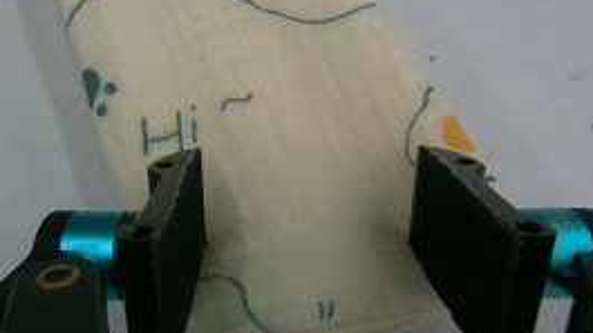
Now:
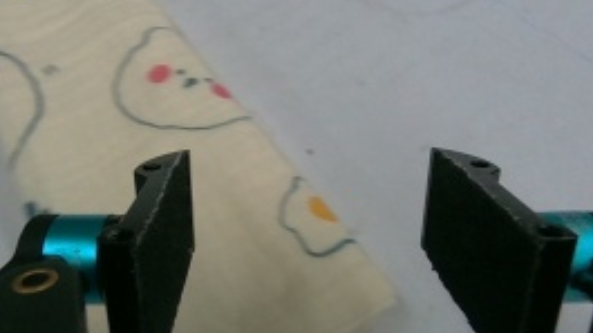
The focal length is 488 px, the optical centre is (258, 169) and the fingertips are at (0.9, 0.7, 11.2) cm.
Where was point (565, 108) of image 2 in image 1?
out of view
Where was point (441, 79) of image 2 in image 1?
out of view
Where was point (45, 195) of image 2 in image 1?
[110, 66]
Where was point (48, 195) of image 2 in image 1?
[113, 66]
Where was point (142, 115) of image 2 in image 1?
out of view
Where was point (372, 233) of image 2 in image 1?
[504, 166]
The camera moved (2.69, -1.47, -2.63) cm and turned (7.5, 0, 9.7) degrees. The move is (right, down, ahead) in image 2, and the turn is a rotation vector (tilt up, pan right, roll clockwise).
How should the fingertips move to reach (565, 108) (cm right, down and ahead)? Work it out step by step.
In image 1: out of view, so can't triangulate
Depth ≈ 16.1 cm
Right of the camera = (x − centre x) × depth ÷ focal length = (565 − 258) × 16.1 ÷ 488 = 10.1 cm
Down from the camera = (y − centre y) × depth ÷ focal length = (108 − 169) × 16.1 ÷ 488 = -2.0 cm
Offset = (right, down, depth) − fingertips = (10.1, -2.0, 16.1) − (0.9, 0.7, 11.2) = (9.2, -2.7, 4.9) cm
Is that point where the fingertips would close? no
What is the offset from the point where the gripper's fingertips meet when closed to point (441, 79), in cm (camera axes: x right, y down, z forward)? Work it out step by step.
In image 1: out of view, so can't triangulate
Depth ≈ 17.4 cm
Right of the camera = (x − centre x) × depth ÷ focal length = (441 − 258) × 17.4 ÷ 488 = 6.5 cm
Down from the camera = (y − centre y) × depth ÷ focal length = (79 − 169) × 17.4 ÷ 488 = -3.2 cm
Offset = (right, down, depth) − fingertips = (6.5, -3.2, 17.4) − (0.9, 0.7, 11.2) = (5.6, -3.9, 6.2) cm
Is that point where the fingertips would close? no
